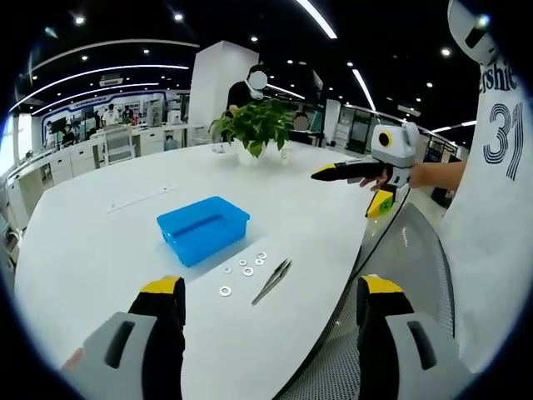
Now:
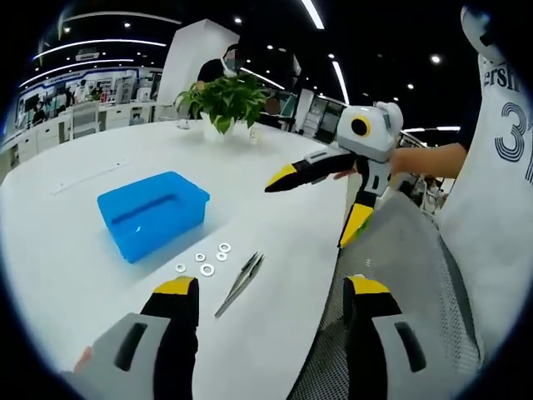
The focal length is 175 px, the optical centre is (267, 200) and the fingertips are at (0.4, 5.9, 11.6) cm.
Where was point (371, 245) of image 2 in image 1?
[386, 249]
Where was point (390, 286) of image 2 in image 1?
[403, 285]
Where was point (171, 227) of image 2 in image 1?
[221, 240]
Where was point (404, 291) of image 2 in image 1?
[416, 290]
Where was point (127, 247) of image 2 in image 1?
[186, 255]
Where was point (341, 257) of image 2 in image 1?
[359, 259]
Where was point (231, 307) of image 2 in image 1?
[264, 299]
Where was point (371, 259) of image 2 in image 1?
[385, 261]
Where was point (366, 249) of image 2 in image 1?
[382, 253]
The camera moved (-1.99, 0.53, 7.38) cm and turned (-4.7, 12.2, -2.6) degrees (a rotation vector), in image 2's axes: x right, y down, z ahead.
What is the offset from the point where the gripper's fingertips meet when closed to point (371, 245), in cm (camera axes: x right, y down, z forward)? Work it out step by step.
Same point in image 1: (386, 249)
Lens distortion: too large to triangulate
Estimated depth ~ 28.3 cm
Right of the camera ~ 19.7 cm
Down from the camera ~ 8.5 cm
From the fingertips = (right, down, depth) - fingertips = (19.7, 8.5, 28.3) - (0.4, 5.9, 11.6) = (19.3, 2.6, 16.7) cm
Would the fingertips close on that exact spot? no
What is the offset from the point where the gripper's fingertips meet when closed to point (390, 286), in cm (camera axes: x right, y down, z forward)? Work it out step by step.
Same point in image 1: (403, 285)
Lens distortion: too large to triangulate
Estimated depth ~ 19.5 cm
Right of the camera ~ 18.8 cm
Down from the camera ~ 13.1 cm
From the fingertips = (right, down, depth) - fingertips = (18.8, 13.1, 19.5) - (0.4, 5.9, 11.6) = (18.4, 7.2, 7.9) cm
Would the fingertips close on that exact spot? no
